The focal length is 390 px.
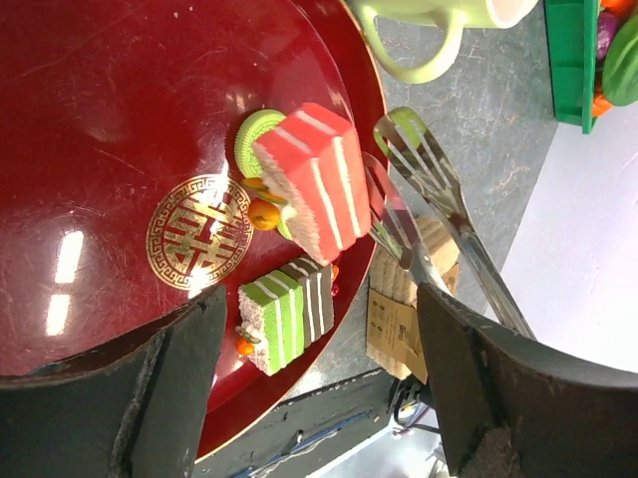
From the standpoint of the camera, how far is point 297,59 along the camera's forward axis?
235mm

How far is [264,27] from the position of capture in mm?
211

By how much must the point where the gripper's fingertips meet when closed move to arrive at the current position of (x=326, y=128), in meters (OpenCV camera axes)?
(0.003, -0.062, 0.000)

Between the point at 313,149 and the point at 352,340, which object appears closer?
the point at 313,149

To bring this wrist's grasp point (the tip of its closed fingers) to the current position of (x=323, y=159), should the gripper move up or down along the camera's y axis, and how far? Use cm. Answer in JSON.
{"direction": "up", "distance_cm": 5.0}

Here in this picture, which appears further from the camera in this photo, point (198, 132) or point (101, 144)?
point (198, 132)

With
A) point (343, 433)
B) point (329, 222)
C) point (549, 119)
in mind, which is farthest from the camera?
point (549, 119)

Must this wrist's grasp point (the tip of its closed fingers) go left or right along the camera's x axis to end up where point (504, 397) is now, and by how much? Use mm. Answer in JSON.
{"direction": "right", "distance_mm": 36}

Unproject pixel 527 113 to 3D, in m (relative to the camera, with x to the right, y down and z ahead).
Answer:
(0.312, -0.196, 0.596)

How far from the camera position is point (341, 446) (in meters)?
0.482

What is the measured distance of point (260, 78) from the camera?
0.220 metres

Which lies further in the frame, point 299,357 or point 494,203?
point 494,203

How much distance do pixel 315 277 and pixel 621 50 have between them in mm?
585

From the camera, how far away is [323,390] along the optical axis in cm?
40.6

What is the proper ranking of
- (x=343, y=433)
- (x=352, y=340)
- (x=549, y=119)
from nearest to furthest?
(x=352, y=340), (x=343, y=433), (x=549, y=119)

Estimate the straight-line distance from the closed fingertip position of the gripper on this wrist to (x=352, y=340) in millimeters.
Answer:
283

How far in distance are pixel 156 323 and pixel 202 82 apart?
139mm

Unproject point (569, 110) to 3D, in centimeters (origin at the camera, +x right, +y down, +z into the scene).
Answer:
(41.8, -22.2, 66.0)

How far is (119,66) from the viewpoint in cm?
16.6

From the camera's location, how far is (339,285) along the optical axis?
0.337 meters

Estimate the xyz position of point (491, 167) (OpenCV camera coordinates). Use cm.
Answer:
(24.1, -10.4, 56.0)

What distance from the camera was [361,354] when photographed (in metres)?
0.445

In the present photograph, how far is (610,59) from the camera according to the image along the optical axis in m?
0.562

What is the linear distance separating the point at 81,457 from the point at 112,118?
14.9 centimetres

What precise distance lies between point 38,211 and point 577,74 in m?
0.682

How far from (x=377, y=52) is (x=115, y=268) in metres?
0.188

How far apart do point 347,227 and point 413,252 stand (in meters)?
0.036
